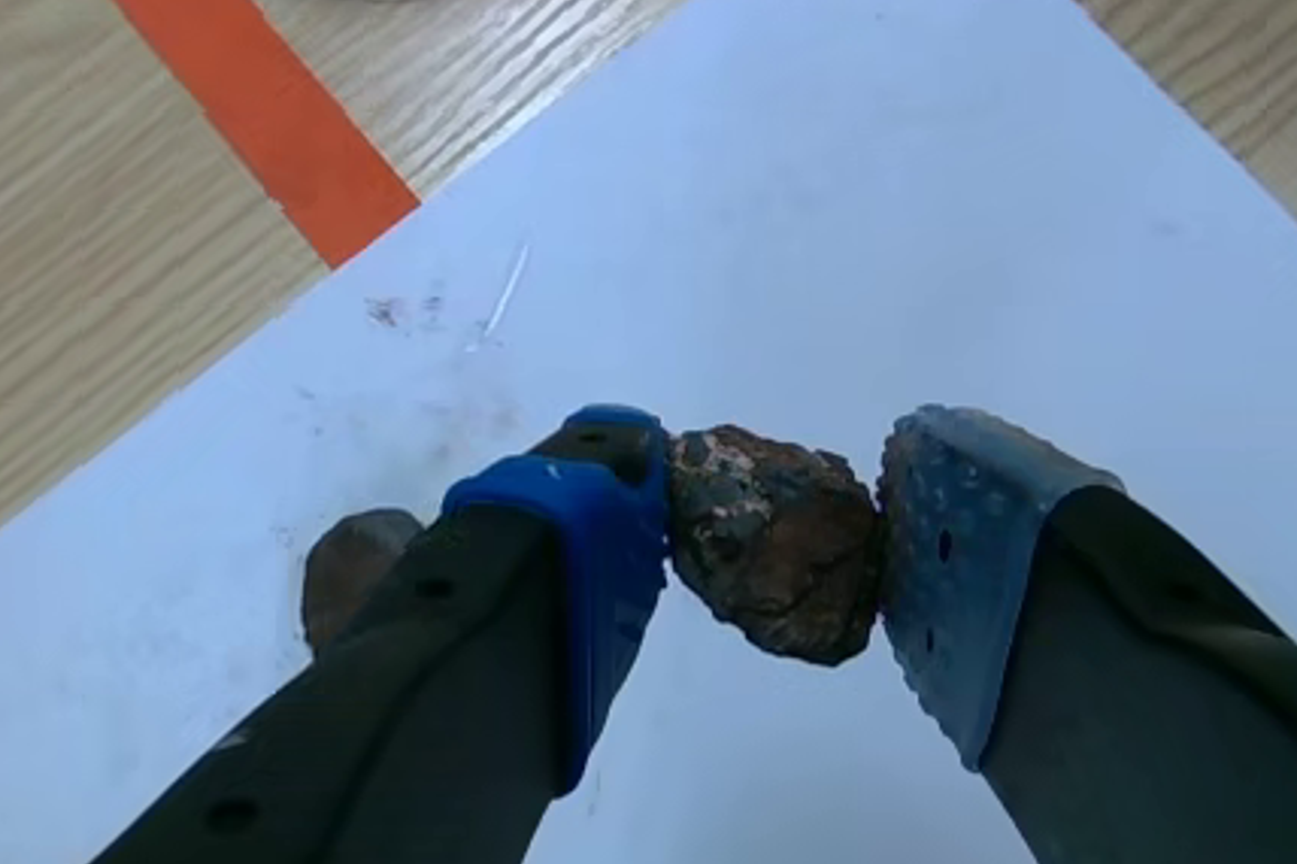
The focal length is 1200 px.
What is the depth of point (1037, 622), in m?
0.10
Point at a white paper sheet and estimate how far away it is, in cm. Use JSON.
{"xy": [877, 186], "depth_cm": 21.2}
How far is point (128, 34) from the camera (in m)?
0.22
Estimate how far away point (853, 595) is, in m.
0.13
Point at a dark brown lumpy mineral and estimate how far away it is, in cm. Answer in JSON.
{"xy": [774, 525], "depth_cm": 12.7}
